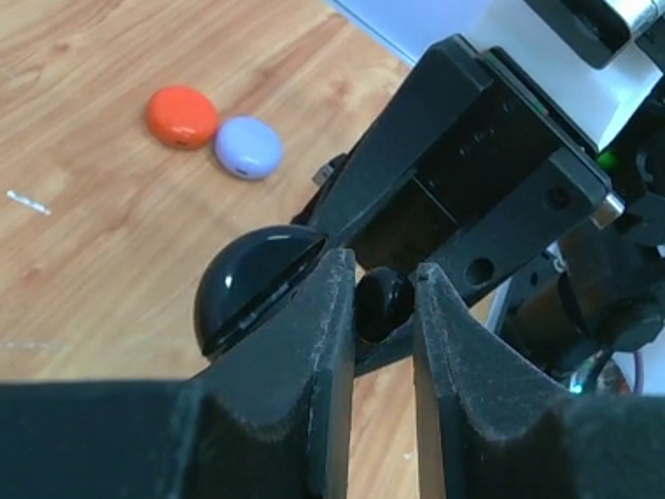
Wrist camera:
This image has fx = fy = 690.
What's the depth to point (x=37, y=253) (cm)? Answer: 40.0
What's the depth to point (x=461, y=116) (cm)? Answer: 20.6
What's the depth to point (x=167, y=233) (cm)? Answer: 44.5
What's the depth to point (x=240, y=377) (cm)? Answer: 8.5
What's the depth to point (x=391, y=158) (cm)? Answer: 21.4
